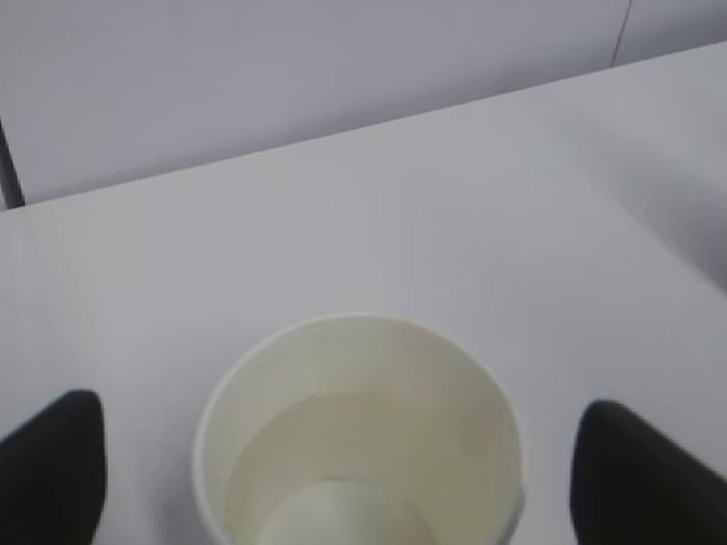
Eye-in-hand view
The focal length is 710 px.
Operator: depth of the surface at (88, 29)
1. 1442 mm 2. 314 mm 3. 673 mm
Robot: 2.
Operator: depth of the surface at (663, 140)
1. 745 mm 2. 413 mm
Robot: 2.
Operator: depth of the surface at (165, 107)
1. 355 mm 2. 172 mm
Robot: 1.
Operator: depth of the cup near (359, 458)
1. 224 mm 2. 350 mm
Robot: 1.
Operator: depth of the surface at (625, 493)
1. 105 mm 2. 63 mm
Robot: 1.
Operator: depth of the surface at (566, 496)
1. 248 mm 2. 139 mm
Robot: 1.
